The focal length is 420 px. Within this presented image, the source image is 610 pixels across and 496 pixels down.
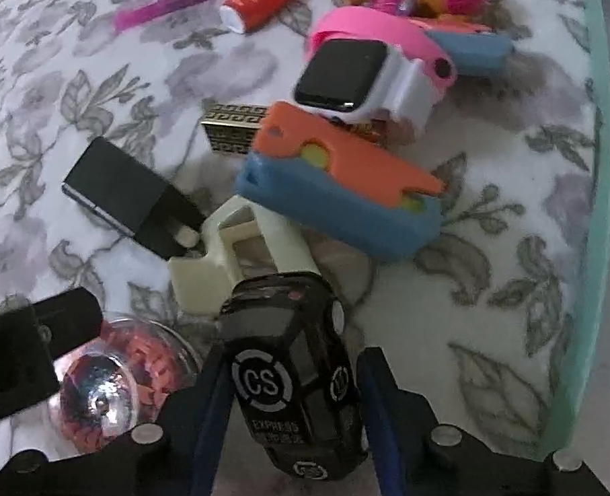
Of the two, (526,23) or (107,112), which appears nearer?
(526,23)

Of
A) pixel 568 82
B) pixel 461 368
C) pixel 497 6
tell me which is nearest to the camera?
pixel 461 368

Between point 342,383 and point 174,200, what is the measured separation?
0.09 m

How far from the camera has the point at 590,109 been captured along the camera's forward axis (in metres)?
0.16

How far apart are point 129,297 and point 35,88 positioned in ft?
0.72

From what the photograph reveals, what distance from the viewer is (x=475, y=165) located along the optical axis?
0.539ft

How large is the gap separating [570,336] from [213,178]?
168 mm

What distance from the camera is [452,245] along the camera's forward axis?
15.5 cm

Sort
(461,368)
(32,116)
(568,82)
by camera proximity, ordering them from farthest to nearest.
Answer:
(32,116) → (568,82) → (461,368)

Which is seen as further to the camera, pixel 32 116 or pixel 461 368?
pixel 32 116

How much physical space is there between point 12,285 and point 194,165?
13.0 centimetres

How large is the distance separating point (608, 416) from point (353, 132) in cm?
14.5

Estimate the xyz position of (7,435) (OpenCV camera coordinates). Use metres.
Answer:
(-0.158, 0.101, 0.162)

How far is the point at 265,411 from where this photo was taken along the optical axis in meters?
0.11

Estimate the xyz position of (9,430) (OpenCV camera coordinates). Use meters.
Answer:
(-0.157, 0.098, 0.163)

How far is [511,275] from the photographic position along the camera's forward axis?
0.478 ft

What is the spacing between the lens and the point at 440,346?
14.3 cm

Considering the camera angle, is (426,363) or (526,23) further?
(526,23)

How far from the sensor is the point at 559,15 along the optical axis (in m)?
0.18

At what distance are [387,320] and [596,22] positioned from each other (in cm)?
19.1

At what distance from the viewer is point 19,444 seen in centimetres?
15.9

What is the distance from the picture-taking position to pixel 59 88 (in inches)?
9.90

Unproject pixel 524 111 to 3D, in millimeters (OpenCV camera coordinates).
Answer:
(104, -64, 169)
